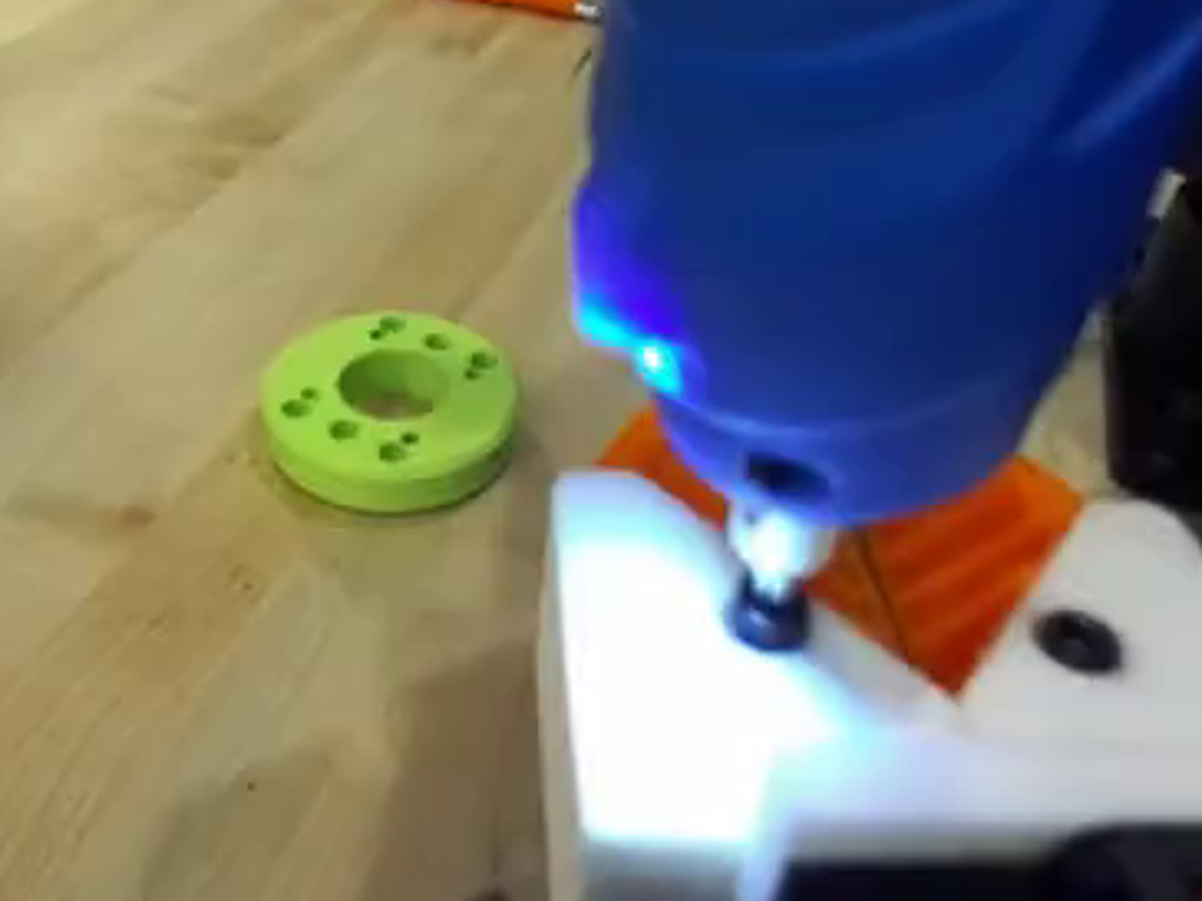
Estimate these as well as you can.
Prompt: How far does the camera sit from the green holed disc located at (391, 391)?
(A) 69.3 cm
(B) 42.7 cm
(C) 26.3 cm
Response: B

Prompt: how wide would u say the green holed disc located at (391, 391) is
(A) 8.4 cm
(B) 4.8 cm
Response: A

